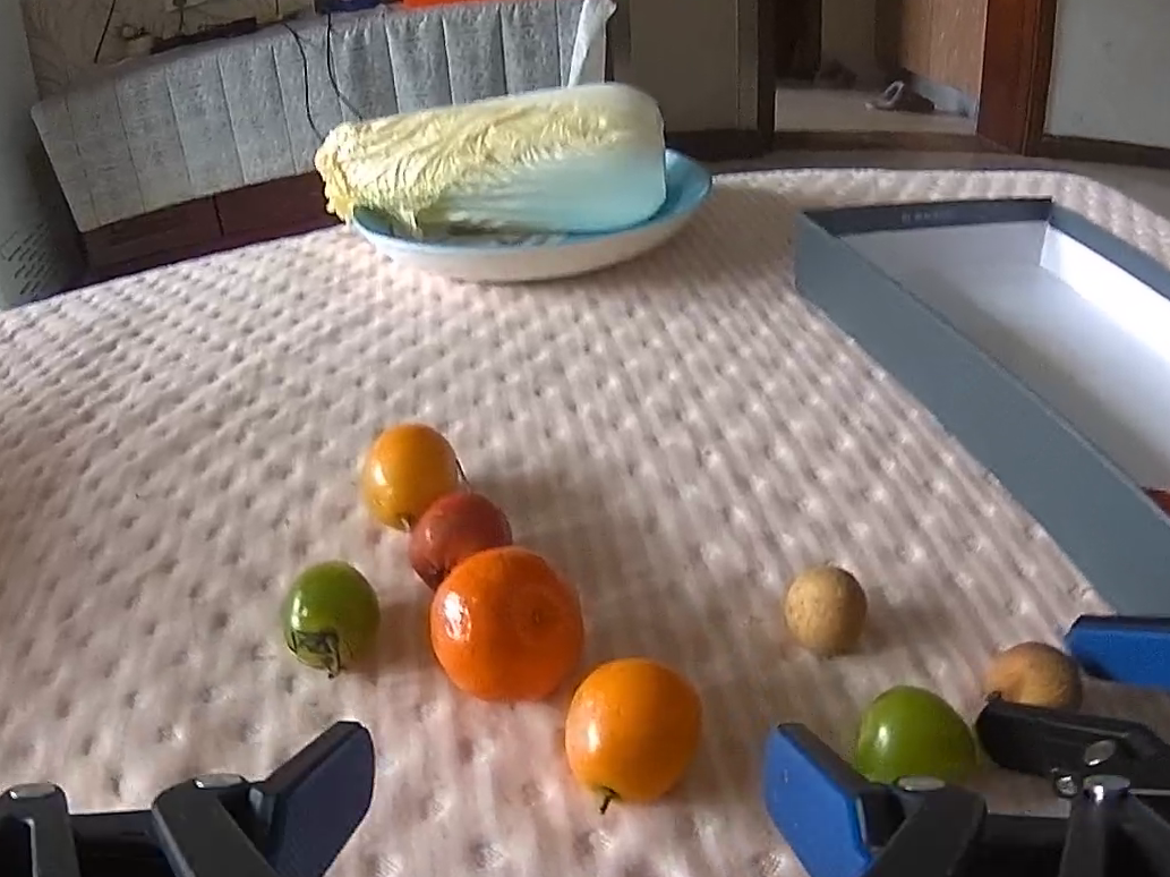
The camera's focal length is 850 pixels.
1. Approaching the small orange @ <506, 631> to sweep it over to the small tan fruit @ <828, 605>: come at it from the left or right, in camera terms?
left
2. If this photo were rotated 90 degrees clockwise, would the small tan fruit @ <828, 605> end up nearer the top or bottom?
bottom
